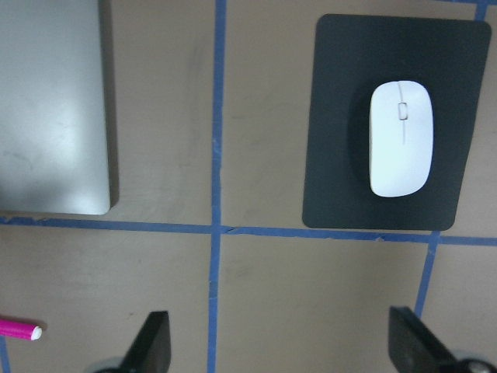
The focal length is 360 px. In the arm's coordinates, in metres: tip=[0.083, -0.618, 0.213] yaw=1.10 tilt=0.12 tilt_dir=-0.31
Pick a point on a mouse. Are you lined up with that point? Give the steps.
Mouse: at (401, 113)
Spot straight below the gripper: (257, 195)
Error right in the image ~ 0.132 m
Error up in the image ~ 0.081 m
Image right, in the arm's axes = (cos(yaw), sin(yaw)) = (cos(1.10), sin(1.10)) = (0.454, 0.891)
Image up, in the arm's axes = (-sin(yaw), cos(yaw)) = (-0.891, 0.454)
Move = error right * image right + error up * image up = 0.132 * (0.454, 0.891) + 0.081 * (-0.891, 0.454) = (-0.012, 0.154) m
Goal = tip + move = (0.083, -0.618) + (-0.012, 0.154) = (0.071, -0.464) m
Distance to move = sqrt((-0.012)**2 + 0.154**2) = 0.154 m
Lined up (within 0.02 m)? 0.154 >= 0.02, so no
